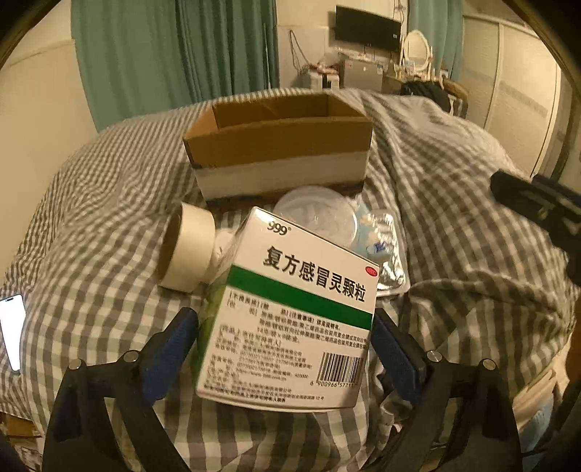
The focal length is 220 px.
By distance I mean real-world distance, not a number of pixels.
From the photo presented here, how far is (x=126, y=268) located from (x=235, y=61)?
7.863 ft

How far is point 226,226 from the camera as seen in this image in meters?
0.270

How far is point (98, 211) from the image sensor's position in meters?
0.286

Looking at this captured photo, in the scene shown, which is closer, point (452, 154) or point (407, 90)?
point (452, 154)

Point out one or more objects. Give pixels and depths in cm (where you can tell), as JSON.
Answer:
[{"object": "lit phone", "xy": [13, 330]}, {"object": "clear round plastic container", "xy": [315, 214]}, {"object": "open cardboard box", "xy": [279, 145], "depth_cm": 22.4}]

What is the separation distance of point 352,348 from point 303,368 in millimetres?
26

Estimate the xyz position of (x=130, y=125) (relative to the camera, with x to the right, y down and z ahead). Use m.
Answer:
(-0.463, -0.375, 0.495)

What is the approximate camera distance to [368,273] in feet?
0.346

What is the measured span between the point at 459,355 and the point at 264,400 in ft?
0.453

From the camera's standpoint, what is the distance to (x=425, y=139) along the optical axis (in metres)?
0.295

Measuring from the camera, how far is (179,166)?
0.376 m

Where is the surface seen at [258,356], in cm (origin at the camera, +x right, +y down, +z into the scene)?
(-0.8, 4.0, 7.5)

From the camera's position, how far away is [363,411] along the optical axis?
0.125 m

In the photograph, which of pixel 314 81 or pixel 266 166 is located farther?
pixel 314 81

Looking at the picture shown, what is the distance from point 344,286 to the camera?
97mm

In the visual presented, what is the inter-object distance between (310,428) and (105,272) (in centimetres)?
20.3

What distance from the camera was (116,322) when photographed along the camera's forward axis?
126mm

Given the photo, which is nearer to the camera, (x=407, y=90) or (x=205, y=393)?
(x=205, y=393)
